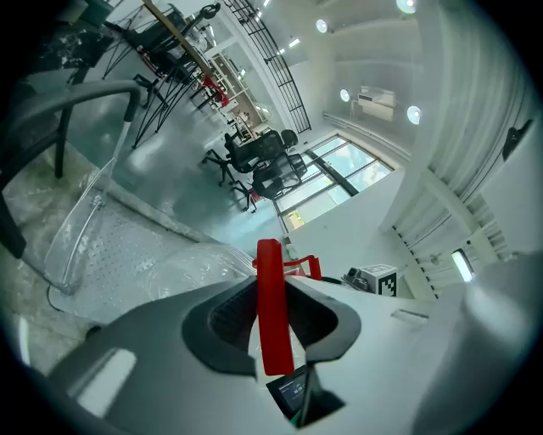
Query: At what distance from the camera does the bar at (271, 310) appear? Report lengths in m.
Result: 0.08 meters or so.
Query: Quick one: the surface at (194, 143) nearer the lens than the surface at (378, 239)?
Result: Yes
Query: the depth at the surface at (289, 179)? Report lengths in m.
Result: Approximately 1.75 meters.
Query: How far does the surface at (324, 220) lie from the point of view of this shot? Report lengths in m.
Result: Roughly 3.43 meters from the viewpoint.
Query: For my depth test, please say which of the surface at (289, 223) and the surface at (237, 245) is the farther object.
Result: The surface at (289, 223), I'd say.
